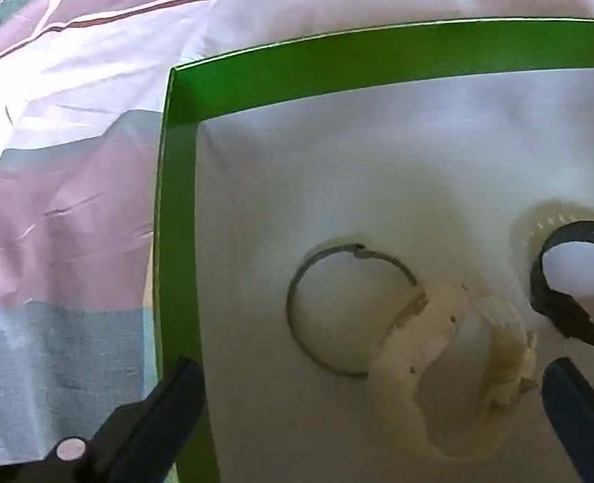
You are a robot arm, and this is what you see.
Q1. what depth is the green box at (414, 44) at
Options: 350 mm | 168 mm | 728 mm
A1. 168 mm

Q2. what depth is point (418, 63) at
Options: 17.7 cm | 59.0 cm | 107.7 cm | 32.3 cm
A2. 17.7 cm

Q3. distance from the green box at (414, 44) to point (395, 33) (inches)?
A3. 0.5 in

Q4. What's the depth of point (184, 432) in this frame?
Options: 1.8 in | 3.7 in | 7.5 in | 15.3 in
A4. 3.7 in

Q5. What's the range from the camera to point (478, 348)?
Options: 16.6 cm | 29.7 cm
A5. 16.6 cm

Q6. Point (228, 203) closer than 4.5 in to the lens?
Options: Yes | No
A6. No

